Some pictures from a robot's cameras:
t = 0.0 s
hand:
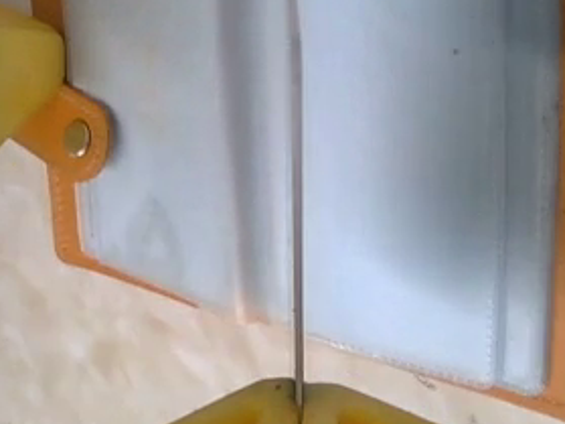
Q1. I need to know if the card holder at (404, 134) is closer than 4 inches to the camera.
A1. no

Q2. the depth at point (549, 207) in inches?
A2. 5.9

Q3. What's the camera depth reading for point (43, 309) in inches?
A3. 10.4

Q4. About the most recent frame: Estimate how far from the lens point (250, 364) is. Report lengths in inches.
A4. 8.5

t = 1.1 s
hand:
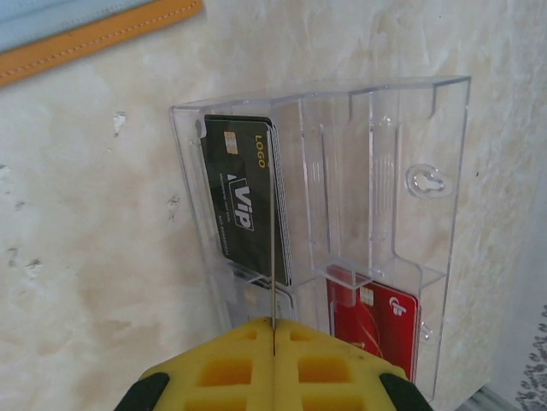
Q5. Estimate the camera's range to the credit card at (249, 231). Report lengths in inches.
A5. 7.0

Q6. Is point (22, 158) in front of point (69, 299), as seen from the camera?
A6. yes

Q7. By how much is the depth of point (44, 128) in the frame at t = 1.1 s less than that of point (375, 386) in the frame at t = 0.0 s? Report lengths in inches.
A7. 1.9

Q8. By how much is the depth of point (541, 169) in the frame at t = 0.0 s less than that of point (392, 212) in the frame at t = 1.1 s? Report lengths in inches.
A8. 5.9

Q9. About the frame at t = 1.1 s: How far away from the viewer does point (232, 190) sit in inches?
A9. 7.0

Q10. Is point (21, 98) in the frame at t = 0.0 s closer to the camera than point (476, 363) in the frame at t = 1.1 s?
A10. yes

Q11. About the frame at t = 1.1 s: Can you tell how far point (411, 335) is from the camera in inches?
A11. 7.0

